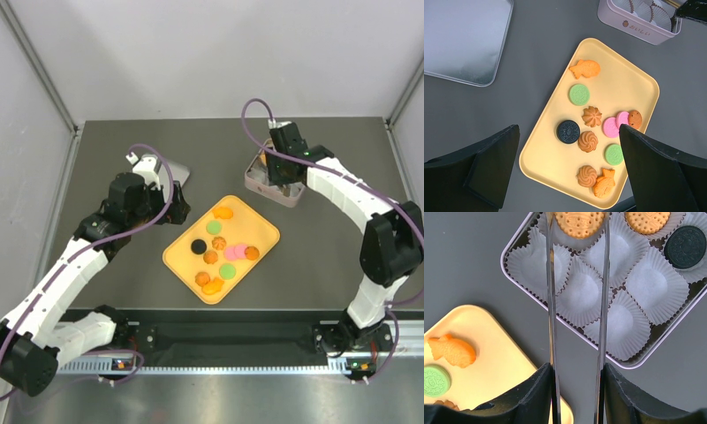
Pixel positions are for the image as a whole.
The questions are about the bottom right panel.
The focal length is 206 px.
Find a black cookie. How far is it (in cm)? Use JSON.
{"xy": [686, 246], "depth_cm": 22.9}
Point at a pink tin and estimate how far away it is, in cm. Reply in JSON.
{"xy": [656, 333], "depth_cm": 23.1}
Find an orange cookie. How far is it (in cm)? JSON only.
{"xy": [578, 223], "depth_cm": 21.3}
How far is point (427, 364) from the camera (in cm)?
26.9
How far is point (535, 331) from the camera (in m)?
0.26
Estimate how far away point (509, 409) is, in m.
0.07
